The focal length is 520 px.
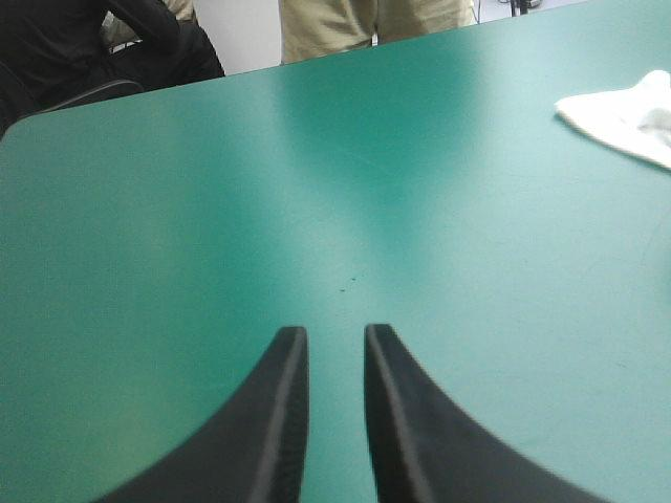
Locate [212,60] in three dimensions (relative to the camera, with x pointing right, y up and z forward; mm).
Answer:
(-406, 566, 1777)

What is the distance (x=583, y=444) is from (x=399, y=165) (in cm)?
27.8

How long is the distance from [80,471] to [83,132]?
1.474 feet

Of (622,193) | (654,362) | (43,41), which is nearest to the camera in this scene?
(654,362)

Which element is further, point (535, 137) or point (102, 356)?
point (535, 137)

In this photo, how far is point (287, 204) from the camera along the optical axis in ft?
1.481

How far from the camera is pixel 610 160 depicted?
43.5 cm

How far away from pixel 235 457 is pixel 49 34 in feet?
5.156

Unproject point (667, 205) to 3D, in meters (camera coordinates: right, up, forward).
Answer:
(0.245, 0.014, 0.383)

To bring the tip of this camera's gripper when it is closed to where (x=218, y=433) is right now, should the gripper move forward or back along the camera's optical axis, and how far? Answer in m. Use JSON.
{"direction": "back", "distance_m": 0.045}

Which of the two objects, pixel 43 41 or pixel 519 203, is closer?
pixel 519 203

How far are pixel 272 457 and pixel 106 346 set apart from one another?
32.4 centimetres

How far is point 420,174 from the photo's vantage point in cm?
45.8

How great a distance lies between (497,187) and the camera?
1.410 ft

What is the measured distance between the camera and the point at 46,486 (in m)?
0.282

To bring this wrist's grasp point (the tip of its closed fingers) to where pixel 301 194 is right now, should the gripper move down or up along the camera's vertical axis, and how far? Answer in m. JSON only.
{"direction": "up", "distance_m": 0.060}

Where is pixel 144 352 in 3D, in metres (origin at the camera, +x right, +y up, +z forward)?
(-0.124, -0.084, 0.345)

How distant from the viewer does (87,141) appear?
60.4 centimetres

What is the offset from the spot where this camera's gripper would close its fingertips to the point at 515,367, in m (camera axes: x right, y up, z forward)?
(0.103, -0.049, 0.177)

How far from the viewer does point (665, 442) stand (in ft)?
0.834

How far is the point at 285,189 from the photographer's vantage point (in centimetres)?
47.1

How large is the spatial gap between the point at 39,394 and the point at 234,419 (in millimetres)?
313

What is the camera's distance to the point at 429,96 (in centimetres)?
57.1

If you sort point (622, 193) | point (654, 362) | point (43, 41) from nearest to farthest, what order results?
point (654, 362) < point (622, 193) < point (43, 41)

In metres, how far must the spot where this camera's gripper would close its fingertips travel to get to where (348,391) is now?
0.191

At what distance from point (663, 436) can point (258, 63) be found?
2037mm

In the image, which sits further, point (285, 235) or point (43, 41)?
point (43, 41)
